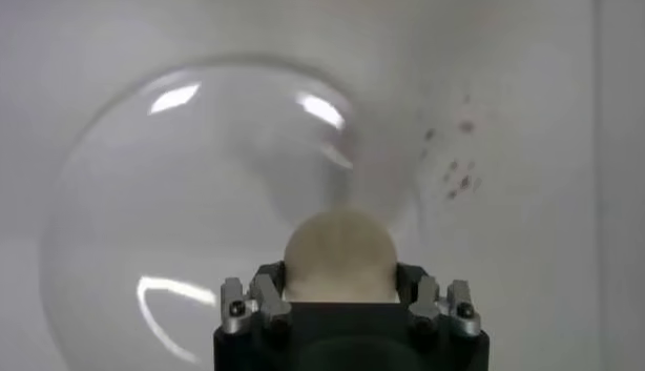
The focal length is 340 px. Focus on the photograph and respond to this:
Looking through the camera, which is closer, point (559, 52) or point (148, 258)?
point (148, 258)

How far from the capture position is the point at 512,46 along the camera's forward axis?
0.364 meters

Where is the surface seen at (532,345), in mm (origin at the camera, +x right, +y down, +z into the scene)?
(215, 164, 348)

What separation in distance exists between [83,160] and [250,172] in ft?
0.451

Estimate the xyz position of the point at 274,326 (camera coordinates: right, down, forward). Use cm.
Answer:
(-2.0, 5.8, 14.2)

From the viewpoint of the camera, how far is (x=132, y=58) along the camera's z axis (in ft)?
1.037

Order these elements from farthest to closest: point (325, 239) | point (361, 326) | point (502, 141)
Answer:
point (502, 141) → point (325, 239) → point (361, 326)

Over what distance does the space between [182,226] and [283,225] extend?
0.090 meters

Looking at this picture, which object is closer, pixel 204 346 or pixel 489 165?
pixel 204 346

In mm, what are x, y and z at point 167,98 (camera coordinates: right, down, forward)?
(-134, -75, 296)

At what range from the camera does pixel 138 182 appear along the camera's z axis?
11.89 inches

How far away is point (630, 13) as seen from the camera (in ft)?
1.139

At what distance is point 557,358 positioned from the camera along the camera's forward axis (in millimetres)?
351

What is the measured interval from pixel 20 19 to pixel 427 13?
0.381 metres

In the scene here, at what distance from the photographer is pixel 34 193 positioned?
299 mm

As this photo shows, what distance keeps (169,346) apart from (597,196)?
45.5 centimetres

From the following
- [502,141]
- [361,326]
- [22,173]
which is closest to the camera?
[361,326]

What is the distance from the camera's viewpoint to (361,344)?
13.4cm

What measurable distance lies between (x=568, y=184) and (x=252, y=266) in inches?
13.33

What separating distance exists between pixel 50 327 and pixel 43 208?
101 mm

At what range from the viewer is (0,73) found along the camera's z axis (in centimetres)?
30.2

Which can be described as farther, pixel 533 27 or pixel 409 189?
pixel 533 27

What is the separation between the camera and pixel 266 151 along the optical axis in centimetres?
31.8
